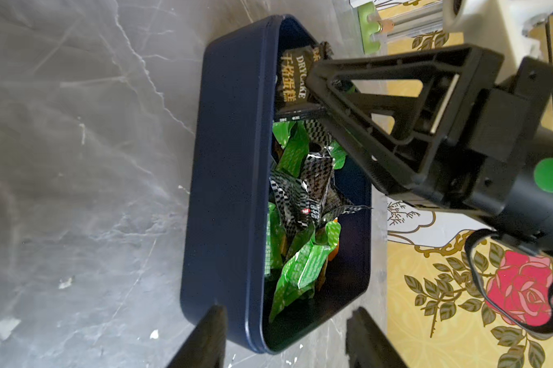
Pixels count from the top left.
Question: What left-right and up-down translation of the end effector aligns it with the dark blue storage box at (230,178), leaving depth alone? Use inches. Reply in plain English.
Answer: The move is 1.2 in to the left and 0.5 in up.

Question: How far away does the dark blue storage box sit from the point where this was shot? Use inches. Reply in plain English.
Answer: Its depth is about 6.1 in.

